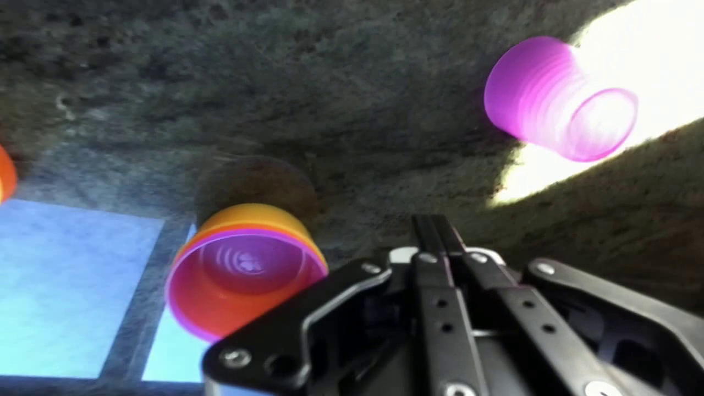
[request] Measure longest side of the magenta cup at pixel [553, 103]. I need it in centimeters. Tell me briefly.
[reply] The overall length of the magenta cup at pixel [553, 103] works out to 10.1 centimeters.
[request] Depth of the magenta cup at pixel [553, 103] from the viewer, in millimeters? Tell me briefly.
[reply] The range from the camera to the magenta cup at pixel [553, 103] is 249 millimeters.
